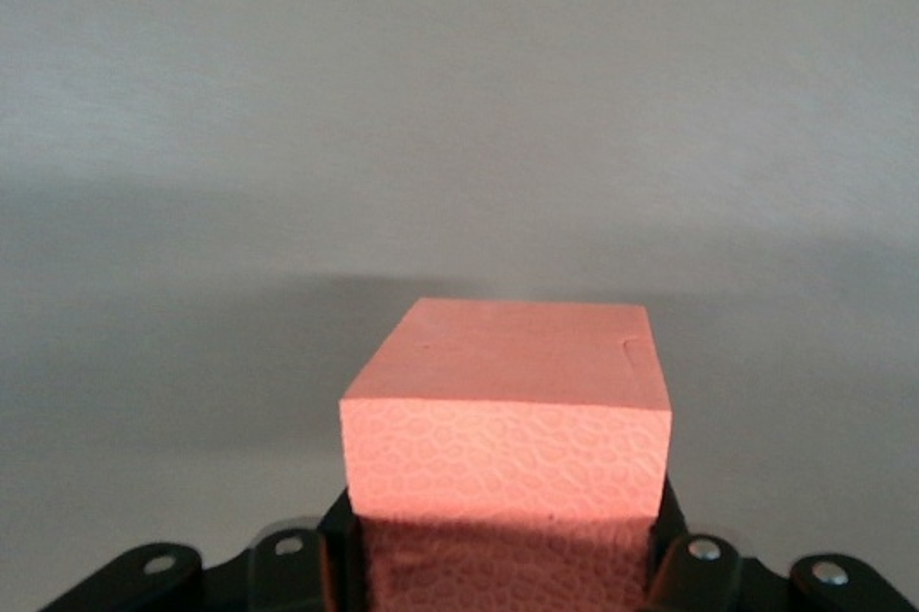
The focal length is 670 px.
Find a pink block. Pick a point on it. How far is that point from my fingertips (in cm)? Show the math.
Where the fingertips would meet: at (515, 506), depth ≈ 16.4 cm
Pink block: at (507, 423), depth ≈ 11.7 cm
Ahead = object depth − fingertip depth = 11.7 − 16.4 = -4.7 cm
Right of the fingertips ≈ 0.2 cm
Down from the fingertips ≈ -3.3 cm
Straight-line distance = √(ahead² + right² + down²) = √((-4.7)² + 0.2² + (-3.3)²) = 5.7 cm
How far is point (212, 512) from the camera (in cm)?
27.3
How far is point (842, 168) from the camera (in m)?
0.29
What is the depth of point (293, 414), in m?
0.27
